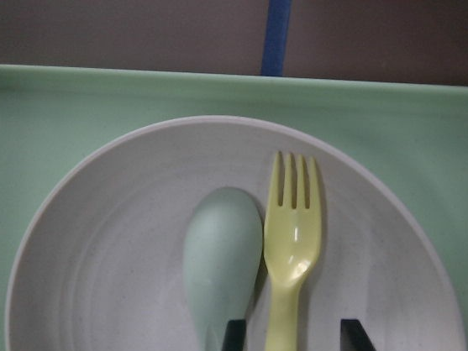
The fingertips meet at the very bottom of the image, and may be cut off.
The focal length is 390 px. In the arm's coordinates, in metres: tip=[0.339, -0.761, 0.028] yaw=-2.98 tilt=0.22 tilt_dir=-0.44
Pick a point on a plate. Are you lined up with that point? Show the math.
Plate: at (98, 321)
Spot straight below the gripper: (295, 337)
Gap right in the image: about -0.096 m
Gap up in the image: about 0.003 m
Image right, in the arm's axes = (cos(yaw), sin(yaw)) = (cos(-2.98), sin(-2.98)) = (-0.987, -0.161)
Image up, in the arm's axes = (-sin(yaw), cos(yaw)) = (0.161, -0.987)
Move = gap right * image right + gap up * image up = -0.096 * (-0.987, -0.161) + 0.003 * (0.161, -0.987) = (0.095, 0.012) m
Target = tip + move = (0.339, -0.761) + (0.095, 0.012) = (0.434, -0.749) m
Length of the move = sqrt(0.095^2 + 0.012^2) = 0.096 m
Lined up (within 0.02 m)? 0.096 >= 0.02, so no
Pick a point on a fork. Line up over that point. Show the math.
Fork: at (292, 222)
Spot straight below the gripper: (295, 337)
Gap right in the image: about 0.001 m
Gap up in the image: about 0.049 m
Image right, in the arm's axes = (cos(yaw), sin(yaw)) = (cos(-2.98), sin(-2.98)) = (-0.987, -0.161)
Image up, in the arm's axes = (-sin(yaw), cos(yaw)) = (0.161, -0.987)
Move = gap right * image right + gap up * image up = 0.001 * (-0.987, -0.161) + 0.049 * (0.161, -0.987) = (0.007, -0.049) m
Target = tip + move = (0.339, -0.761) + (0.007, -0.049) = (0.346, -0.810) m
Length of the move = sqrt(0.007^2 + (-0.049)^2) = 0.049 m
Lined up before the move (within 0.02 m)? 0.049 >= 0.02, so no
